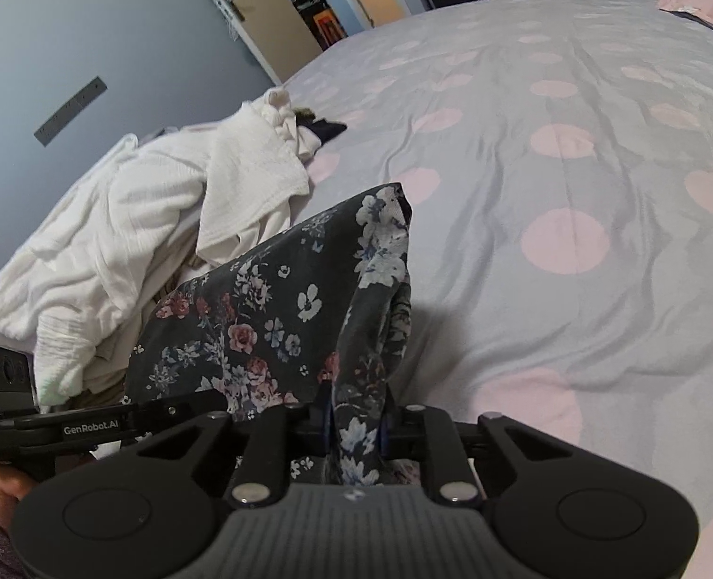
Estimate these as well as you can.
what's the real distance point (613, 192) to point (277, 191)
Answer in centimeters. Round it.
34 cm

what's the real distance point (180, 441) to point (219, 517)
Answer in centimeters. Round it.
3 cm

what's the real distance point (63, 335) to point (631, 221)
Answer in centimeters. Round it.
51 cm

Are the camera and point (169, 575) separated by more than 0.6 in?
yep

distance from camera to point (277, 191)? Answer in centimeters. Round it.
38 cm

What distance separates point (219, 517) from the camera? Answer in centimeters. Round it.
5 cm

